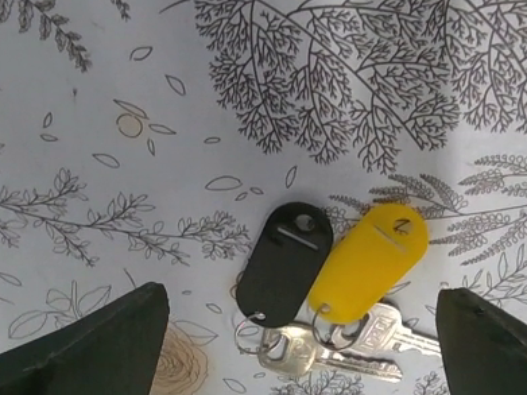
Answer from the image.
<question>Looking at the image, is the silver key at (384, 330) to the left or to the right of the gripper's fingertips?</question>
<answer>right</answer>
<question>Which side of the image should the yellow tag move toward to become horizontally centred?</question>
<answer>left</answer>
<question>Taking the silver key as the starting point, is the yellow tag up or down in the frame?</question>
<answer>up</answer>
